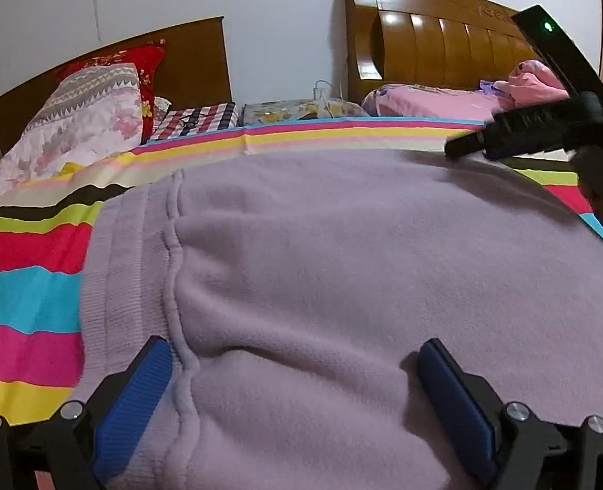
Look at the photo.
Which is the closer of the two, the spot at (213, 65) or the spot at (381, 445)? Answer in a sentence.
Comparing the spot at (213, 65) with the spot at (381, 445), the nearer to the camera is the spot at (381, 445).
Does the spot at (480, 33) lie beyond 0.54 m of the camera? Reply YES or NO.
YES
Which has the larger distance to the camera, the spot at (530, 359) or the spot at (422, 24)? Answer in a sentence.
Seen from the camera, of the spot at (530, 359) and the spot at (422, 24) the further one is the spot at (422, 24).
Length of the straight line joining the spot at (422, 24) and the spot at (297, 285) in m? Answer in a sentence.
The distance of the spot at (422, 24) from the spot at (297, 285) is about 1.75 m.
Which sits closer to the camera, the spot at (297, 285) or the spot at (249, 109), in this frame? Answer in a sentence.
Out of the spot at (297, 285) and the spot at (249, 109), closest to the camera is the spot at (297, 285).
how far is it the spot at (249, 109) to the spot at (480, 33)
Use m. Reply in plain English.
Straight-line distance, the spot at (249, 109) to the spot at (480, 33): 1.37 m.
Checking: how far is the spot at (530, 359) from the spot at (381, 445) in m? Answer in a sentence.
Measured point to point, the spot at (530, 359) and the spot at (381, 445) are 0.08 m apart.
